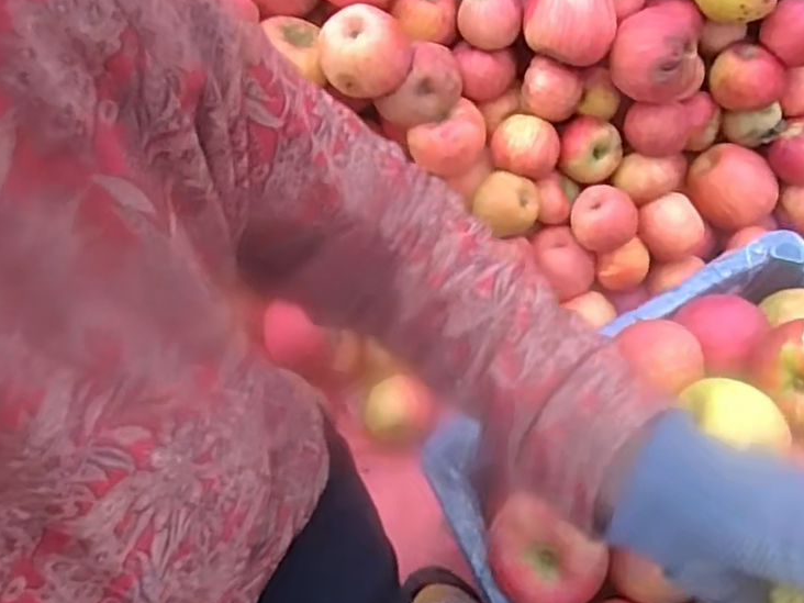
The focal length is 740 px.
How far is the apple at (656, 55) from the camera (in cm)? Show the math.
Opposite edges: (656, 6), (656, 105)
Actual span ≈ 9.9 cm
Apparent span = 105 - 6 = 99 px
Distance = focal length × actual span / apparent span = 740 × 9.9 / 99 = 74.0 cm
